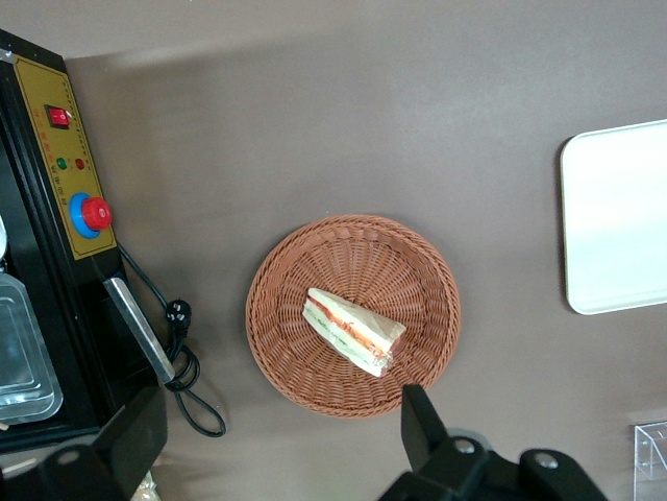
In the real world, how wide is the basket?

About 292 millimetres.

The sandwich width?

I'd estimate 68 millimetres.

depth of the basket

That's 594 millimetres.

Work out how far the sandwich is from the camera's viewpoint.

Approximately 512 millimetres.

